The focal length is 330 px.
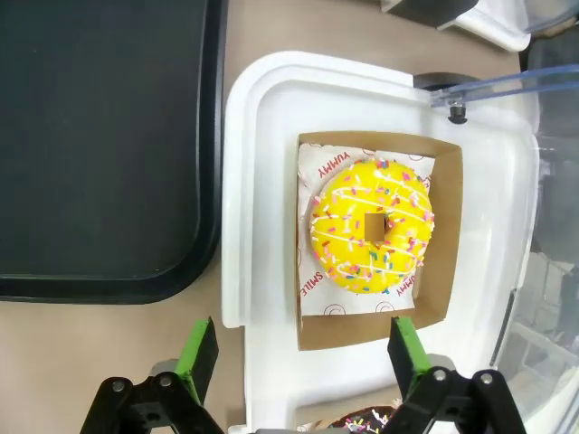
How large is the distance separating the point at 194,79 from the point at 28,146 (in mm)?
126

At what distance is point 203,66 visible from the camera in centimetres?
18.9

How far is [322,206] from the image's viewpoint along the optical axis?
197 mm

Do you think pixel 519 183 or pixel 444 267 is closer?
pixel 444 267

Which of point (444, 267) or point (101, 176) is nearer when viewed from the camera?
point (101, 176)

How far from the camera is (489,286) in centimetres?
29.1

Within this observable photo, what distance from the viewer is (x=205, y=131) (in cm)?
19.6

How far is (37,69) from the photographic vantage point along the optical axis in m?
0.16

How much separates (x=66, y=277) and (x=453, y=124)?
1.049ft

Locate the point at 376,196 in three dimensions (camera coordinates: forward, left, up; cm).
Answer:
(19.4, -5.3, 1.7)

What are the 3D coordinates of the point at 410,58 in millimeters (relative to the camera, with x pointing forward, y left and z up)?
(227, -96, 132)

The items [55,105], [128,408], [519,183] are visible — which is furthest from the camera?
[519,183]

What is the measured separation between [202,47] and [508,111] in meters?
0.26

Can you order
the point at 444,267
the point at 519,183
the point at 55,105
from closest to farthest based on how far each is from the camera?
the point at 55,105
the point at 444,267
the point at 519,183

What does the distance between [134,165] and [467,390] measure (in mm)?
209

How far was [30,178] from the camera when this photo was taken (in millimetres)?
171

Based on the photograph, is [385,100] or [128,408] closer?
[128,408]

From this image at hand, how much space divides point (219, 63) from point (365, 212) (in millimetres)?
129

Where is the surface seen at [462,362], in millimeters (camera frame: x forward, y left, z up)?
(299, -187, -150)

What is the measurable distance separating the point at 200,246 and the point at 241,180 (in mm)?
53

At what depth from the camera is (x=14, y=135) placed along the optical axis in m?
0.16

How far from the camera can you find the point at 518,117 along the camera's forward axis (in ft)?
0.81

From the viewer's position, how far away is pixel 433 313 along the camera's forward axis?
0.788 feet
